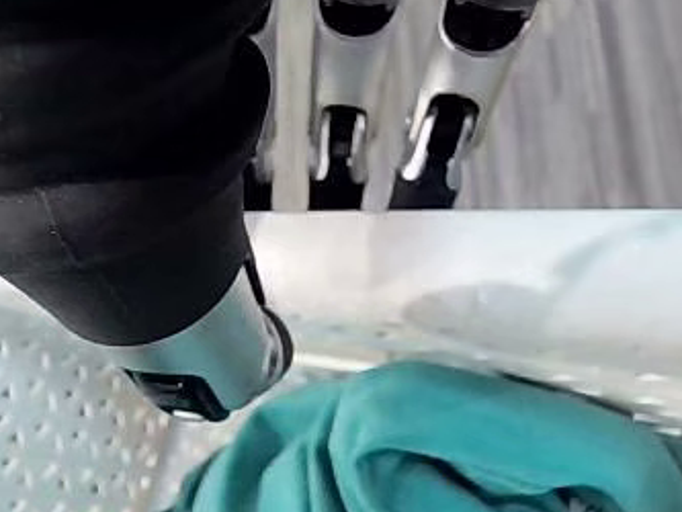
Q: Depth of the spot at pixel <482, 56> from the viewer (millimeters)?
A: 133 millimeters.
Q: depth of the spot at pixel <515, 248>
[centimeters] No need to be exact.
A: 11 centimeters.
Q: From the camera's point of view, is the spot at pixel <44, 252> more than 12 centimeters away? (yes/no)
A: No.
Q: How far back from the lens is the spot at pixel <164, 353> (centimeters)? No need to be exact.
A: 8 centimeters.
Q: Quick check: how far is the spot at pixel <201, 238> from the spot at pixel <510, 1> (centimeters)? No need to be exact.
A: 8 centimeters.
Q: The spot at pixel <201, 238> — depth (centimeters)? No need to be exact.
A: 7 centimeters.
